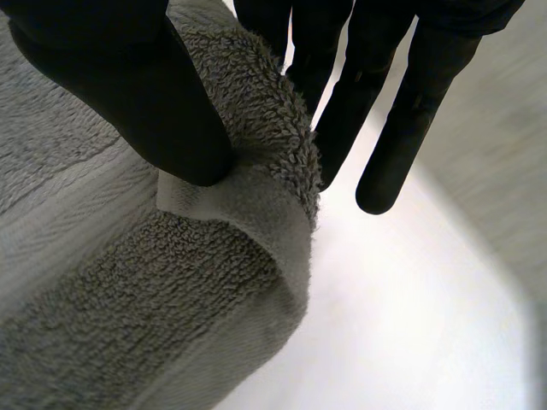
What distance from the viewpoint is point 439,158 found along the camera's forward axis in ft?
1.790

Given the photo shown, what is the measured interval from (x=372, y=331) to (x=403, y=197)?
9.28 inches

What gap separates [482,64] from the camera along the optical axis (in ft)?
1.559

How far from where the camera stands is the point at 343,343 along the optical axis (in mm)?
249

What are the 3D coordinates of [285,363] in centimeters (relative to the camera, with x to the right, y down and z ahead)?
(0.9, 10.3, 21.3)

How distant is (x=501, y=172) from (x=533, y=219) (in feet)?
0.261

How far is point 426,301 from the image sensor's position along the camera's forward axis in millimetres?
345

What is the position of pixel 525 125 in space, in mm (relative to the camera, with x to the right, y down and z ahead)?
(354, -106, 463)

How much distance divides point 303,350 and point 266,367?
0.110 ft

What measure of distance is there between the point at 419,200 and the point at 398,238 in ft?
0.425

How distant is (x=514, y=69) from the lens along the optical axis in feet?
1.487

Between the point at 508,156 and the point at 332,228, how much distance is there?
344mm

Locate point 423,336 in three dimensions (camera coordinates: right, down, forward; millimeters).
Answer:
(142, 124, 309)

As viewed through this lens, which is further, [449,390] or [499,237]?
[499,237]

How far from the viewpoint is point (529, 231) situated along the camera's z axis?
1.617 feet

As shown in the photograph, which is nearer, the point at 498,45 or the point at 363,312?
the point at 363,312

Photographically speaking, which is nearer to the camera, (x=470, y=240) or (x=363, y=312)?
(x=363, y=312)

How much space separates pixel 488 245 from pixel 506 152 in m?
0.150

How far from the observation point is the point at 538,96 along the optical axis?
445 millimetres

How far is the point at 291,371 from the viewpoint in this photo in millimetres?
212

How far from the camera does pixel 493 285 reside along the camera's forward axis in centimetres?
47.0
